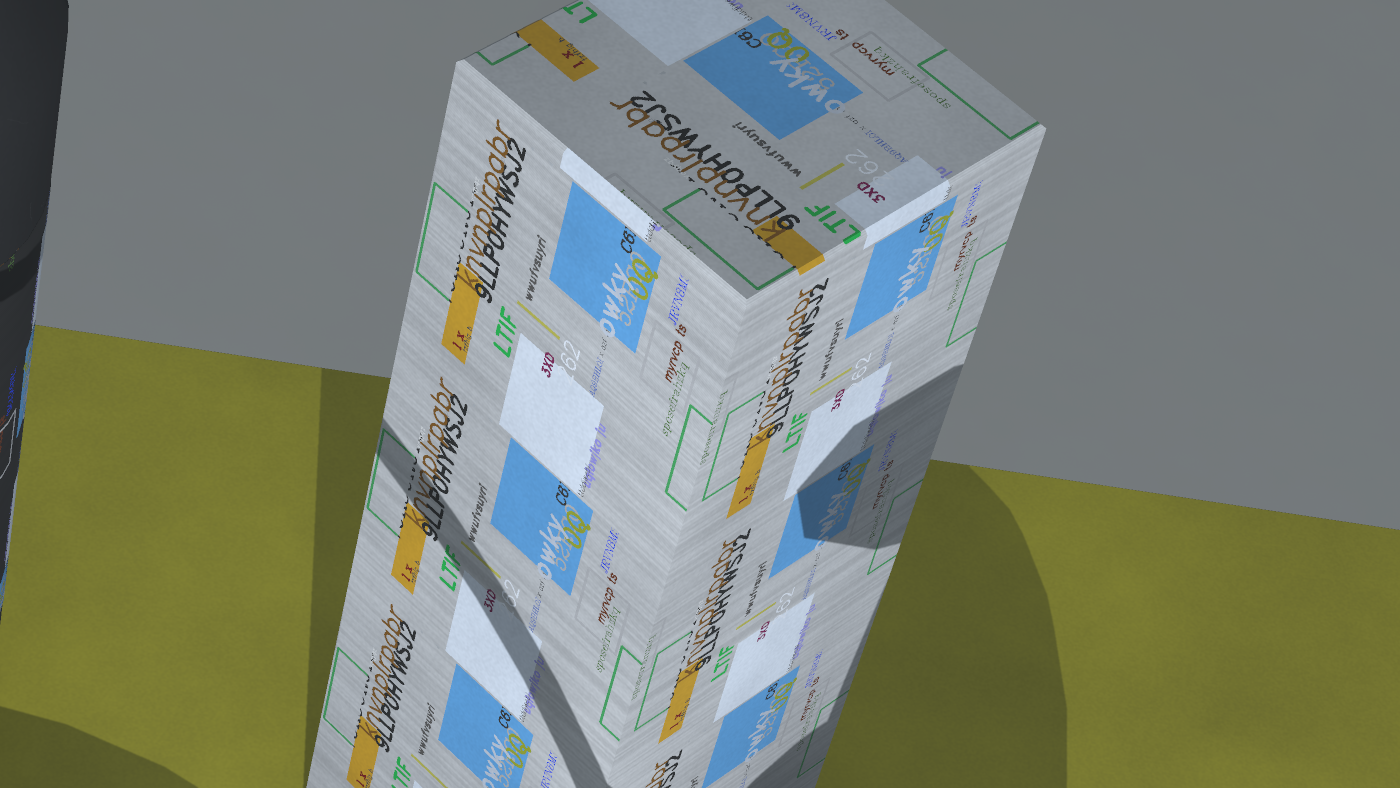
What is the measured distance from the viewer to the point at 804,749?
795 millimetres

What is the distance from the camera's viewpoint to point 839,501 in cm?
72.5

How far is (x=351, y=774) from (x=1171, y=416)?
1170 millimetres

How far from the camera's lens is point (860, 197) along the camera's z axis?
0.66 meters

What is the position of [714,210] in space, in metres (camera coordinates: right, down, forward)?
(0.002, -0.029, 0.655)

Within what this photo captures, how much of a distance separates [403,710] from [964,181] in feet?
0.54

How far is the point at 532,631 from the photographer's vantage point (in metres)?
0.72

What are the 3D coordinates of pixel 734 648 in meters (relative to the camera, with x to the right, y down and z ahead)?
(0.006, 0.046, 0.733)

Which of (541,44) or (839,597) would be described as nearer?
(541,44)

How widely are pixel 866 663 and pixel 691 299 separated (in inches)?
9.02

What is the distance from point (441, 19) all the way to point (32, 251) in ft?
4.34

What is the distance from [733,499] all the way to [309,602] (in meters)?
0.18

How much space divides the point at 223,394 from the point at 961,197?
25.3cm

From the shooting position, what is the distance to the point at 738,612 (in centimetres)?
72.3

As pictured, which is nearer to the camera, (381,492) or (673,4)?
(673,4)

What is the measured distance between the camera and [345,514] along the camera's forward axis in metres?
0.87

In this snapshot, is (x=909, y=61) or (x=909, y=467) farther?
(x=909, y=467)

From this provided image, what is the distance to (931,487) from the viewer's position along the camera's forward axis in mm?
905

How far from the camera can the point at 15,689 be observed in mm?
817

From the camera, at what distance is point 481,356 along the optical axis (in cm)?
69.9

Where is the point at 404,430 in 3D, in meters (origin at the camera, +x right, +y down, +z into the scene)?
(-0.052, 0.006, 0.726)
